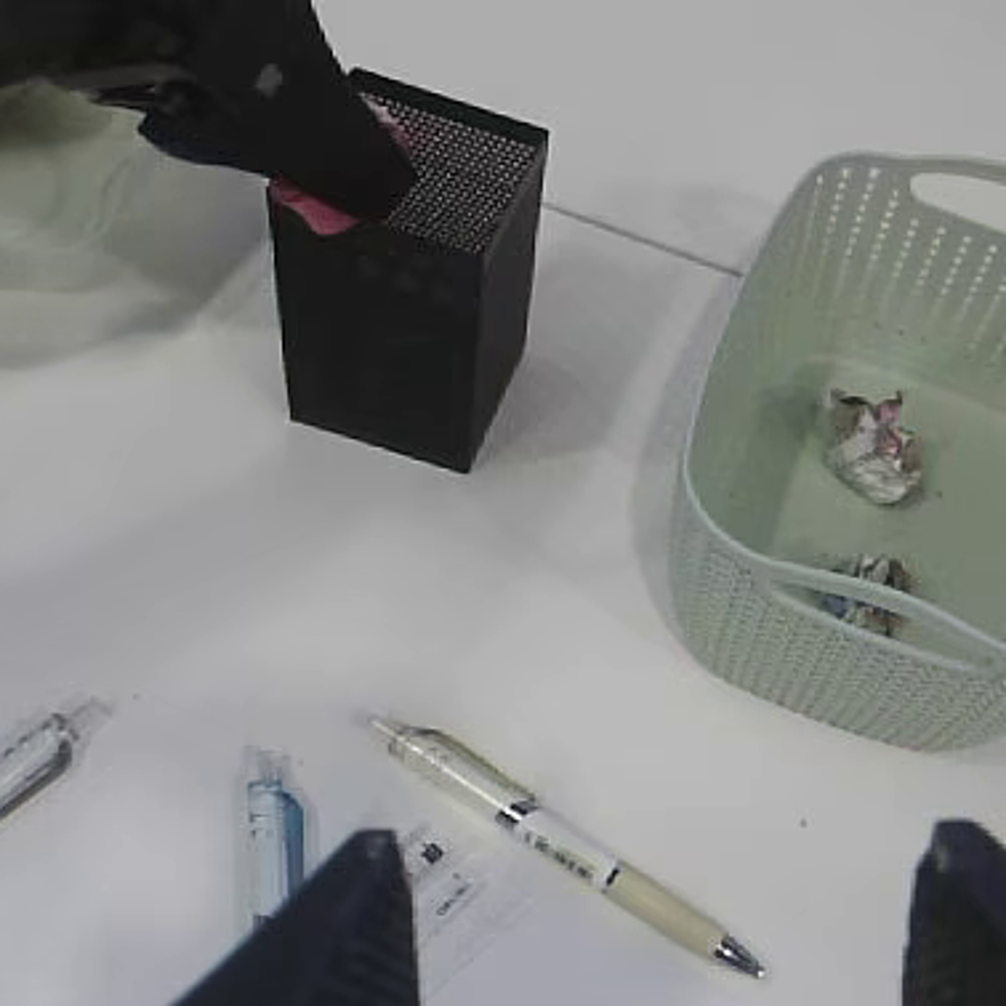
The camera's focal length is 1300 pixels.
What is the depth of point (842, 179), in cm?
49.9
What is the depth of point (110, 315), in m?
0.514
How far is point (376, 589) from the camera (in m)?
0.463
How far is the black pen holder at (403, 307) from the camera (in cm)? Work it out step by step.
True span ≈ 12.7 cm
Edges: (347, 434), (451, 98)
Span in the image = √((451 − 347)² + (434 − 98)²) = 352 px
Distance = focal length × true span / span in the image = 1300 × 12.7 / 352 = 46.9 cm
